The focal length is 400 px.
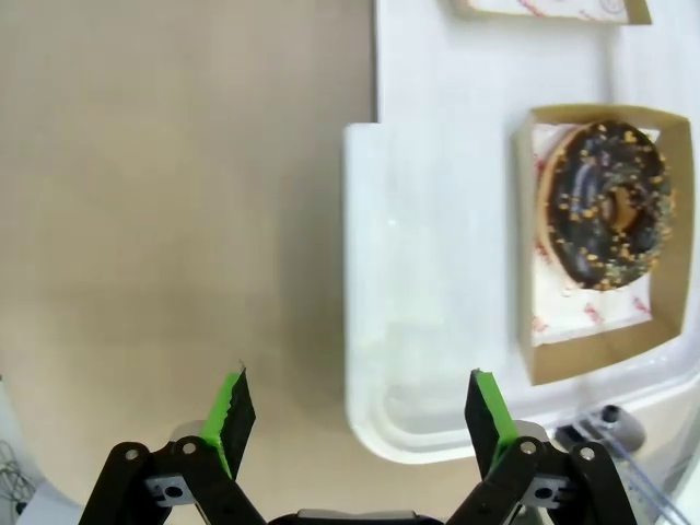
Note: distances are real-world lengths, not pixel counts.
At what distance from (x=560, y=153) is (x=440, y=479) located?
0.219 m

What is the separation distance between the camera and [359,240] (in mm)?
180

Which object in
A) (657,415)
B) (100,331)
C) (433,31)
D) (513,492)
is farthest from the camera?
(657,415)

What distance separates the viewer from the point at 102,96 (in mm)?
169

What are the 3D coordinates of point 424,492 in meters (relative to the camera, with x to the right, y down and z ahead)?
(0.052, 0.155, 0.246)

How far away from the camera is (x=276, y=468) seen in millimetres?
231

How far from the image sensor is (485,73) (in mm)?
178

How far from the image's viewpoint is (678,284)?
0.195 meters

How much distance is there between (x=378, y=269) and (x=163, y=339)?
0.415ft

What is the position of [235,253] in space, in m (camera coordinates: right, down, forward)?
(-0.059, -0.010, 0.197)

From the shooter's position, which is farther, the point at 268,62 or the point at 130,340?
the point at 130,340

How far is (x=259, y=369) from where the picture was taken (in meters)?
0.213

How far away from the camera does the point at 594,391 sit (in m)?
0.223

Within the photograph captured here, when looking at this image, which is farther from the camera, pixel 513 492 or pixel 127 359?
pixel 127 359

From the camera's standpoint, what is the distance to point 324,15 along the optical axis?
0.172 meters

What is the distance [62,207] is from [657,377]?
0.416 m

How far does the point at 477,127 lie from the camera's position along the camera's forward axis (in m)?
0.185

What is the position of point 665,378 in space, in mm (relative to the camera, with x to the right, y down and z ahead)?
(243, 83, 228)

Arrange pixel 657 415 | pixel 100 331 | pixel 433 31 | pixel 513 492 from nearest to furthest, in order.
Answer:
pixel 513 492, pixel 433 31, pixel 100 331, pixel 657 415

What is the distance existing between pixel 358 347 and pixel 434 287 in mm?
50

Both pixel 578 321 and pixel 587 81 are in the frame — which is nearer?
pixel 587 81

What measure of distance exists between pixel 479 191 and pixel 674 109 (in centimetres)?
17.5

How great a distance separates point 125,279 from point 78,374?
0.080m
